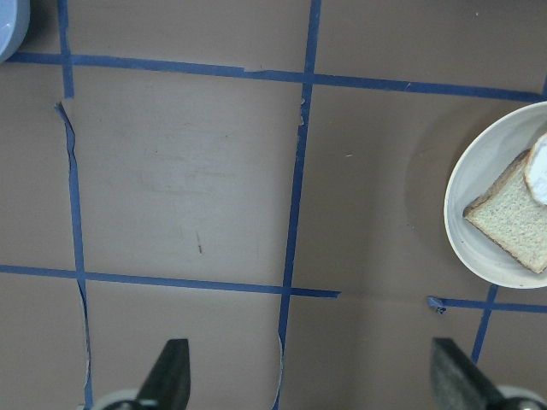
TCP correction for the bread at column 506, row 213: Right: 23 cm, up: 2 cm.
estimated depth of the bread at column 506, row 213: 41 cm.
